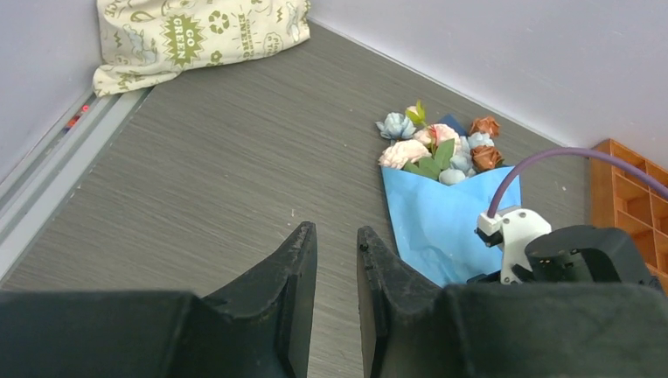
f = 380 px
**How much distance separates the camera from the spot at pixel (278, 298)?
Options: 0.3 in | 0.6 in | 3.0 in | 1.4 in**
3.0 in

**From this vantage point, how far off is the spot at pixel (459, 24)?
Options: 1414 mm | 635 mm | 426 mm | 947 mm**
635 mm

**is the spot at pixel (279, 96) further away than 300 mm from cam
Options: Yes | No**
Yes

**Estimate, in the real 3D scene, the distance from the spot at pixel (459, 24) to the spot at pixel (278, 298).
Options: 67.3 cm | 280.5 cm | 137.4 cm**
67.3 cm

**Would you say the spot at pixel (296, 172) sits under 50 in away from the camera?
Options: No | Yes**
Yes

